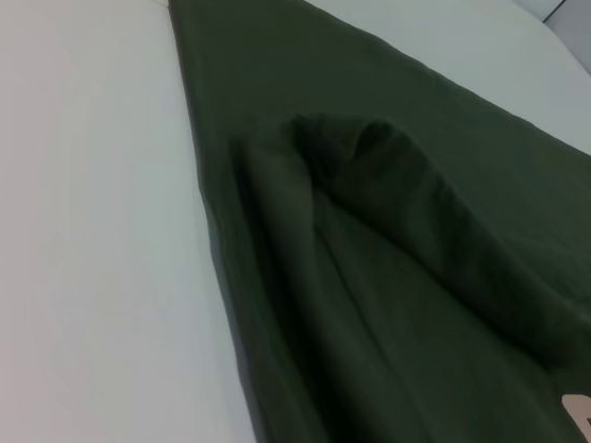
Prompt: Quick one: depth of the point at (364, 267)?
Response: Roughly 28.6 cm.

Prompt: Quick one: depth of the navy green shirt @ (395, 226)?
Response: Roughly 31.0 cm.

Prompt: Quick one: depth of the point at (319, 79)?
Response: Roughly 40.2 cm.

